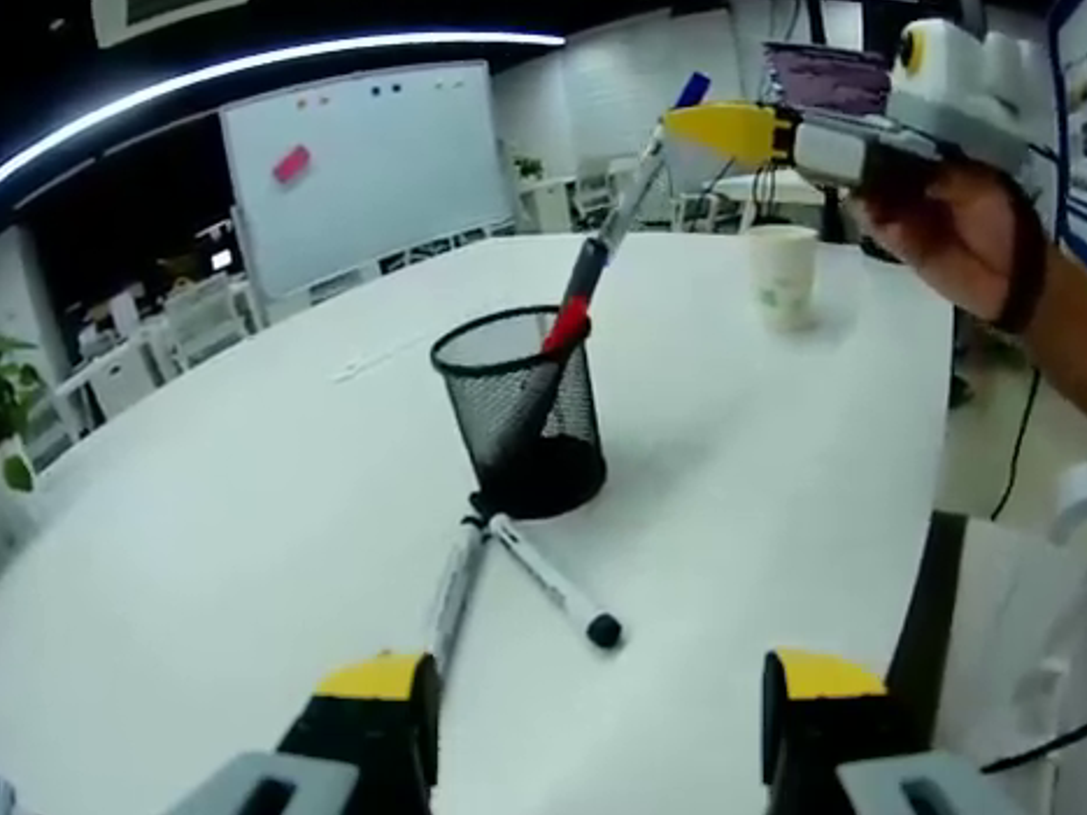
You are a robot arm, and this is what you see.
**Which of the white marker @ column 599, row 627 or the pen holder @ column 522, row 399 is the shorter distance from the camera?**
the white marker

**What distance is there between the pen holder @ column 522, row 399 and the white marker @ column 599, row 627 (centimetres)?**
11.2 centimetres

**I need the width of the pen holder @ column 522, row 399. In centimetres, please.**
7.0 centimetres

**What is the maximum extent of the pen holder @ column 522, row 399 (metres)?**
0.126 metres

